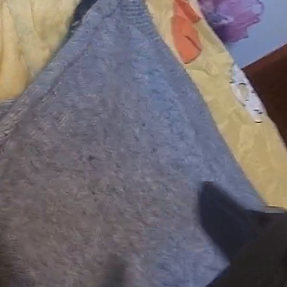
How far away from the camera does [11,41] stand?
19.0 centimetres

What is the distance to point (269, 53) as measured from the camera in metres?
2.253

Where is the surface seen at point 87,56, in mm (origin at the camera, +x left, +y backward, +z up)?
(31, -224, 49)

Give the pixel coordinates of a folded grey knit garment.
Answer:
(101,120)

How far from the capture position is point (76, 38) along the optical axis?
0.223 m

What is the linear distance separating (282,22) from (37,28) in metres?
2.191

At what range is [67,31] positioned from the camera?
239 mm

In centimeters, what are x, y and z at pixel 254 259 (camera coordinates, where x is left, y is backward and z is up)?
(-2.3, -8.1, -2.4)

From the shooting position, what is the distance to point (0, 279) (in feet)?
0.411

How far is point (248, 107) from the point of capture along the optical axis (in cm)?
57.5

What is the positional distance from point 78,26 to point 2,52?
0.064 meters

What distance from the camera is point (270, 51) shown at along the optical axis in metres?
2.252

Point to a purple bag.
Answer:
(236, 6)

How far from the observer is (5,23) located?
191mm
